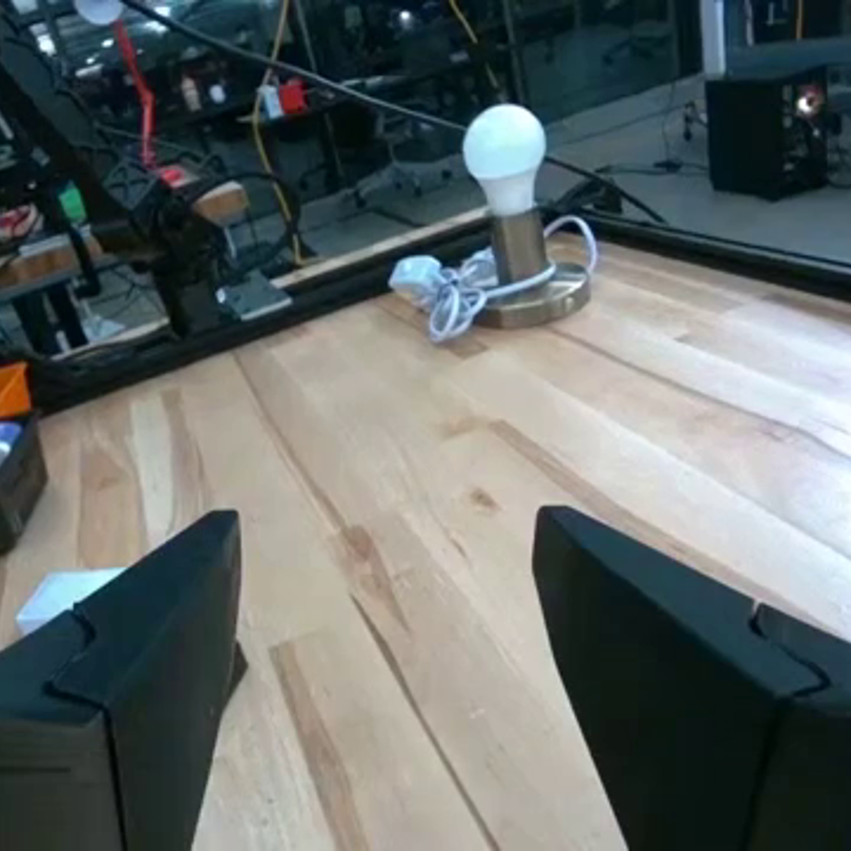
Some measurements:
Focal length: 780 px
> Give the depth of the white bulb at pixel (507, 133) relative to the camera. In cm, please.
57.5cm
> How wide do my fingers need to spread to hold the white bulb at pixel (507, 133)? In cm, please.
5.6cm
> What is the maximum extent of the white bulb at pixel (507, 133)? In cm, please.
8.0cm
